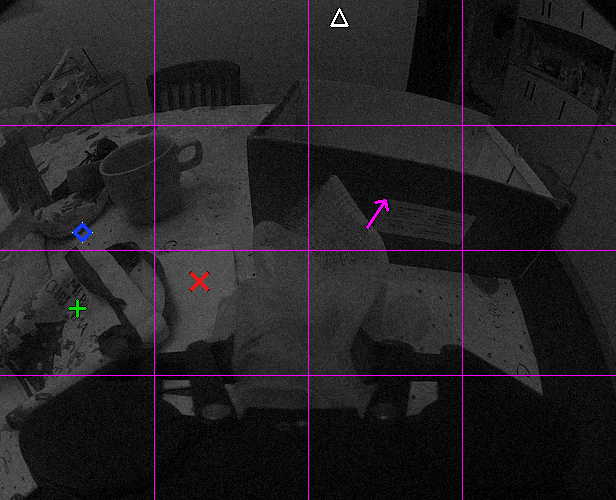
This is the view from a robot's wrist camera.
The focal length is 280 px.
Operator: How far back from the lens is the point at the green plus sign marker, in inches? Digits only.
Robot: 7
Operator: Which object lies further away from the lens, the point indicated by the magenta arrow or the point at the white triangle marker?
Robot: point at the white triangle marker
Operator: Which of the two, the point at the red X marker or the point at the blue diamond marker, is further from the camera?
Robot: point at the blue diamond marker
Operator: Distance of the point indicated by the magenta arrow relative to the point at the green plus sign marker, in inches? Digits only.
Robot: 11
